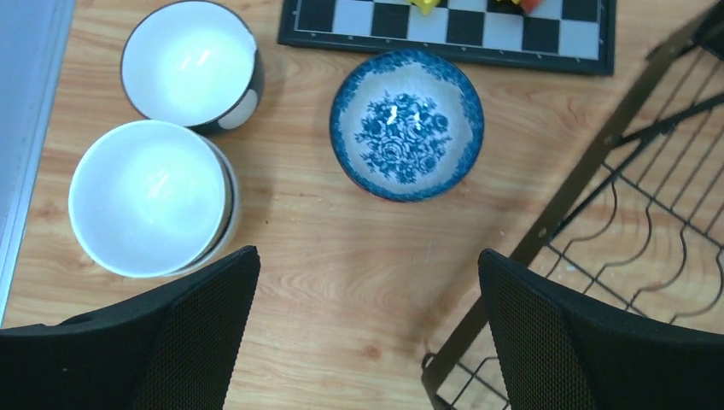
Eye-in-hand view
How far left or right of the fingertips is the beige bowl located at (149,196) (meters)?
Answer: 0.186 m left
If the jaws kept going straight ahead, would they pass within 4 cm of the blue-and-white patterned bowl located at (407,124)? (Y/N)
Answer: N
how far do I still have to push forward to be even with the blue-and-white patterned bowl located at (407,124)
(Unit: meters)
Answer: 0.190 m
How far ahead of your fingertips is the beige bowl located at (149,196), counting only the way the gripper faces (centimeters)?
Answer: 12.1 cm
